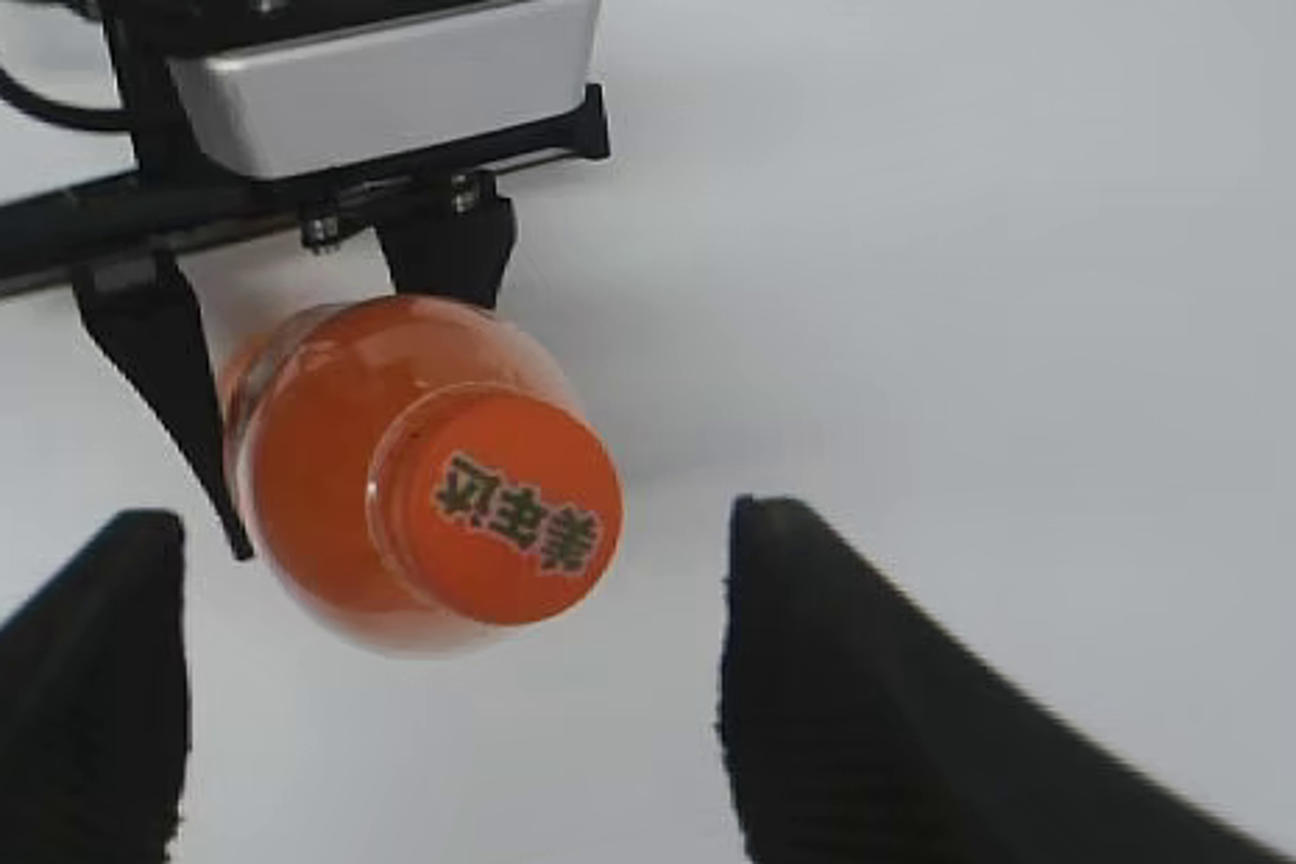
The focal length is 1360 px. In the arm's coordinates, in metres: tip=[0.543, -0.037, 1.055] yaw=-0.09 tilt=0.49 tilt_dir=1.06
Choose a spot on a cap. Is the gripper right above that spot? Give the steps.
Cap: pixel (500, 497)
Going straight down, the gripper lands at: (356, 523)
Offset right in the picture ~ 0.016 m
Offset up in the picture ~ 0.004 m
Picture right, in the arm's axes = (cos(yaw), sin(yaw)) = (cos(-0.09), sin(-0.09)) = (0.996, -0.090)
Picture up, in the arm's axes = (-sin(yaw), cos(yaw)) = (0.090, 0.996)
Move = offset right * picture right + offset up * picture up = 0.016 * (0.996, -0.090) + 0.004 * (0.090, 0.996) = (0.016, 0.003) m
Goal = tip + move = (0.543, -0.037) + (0.016, 0.003) = (0.559, -0.034) m
Length of the move = sqrt(0.016**2 + 0.003**2) = 0.016 m
Lined up (within 0.02 m)? 0.016 < 0.02, so yes
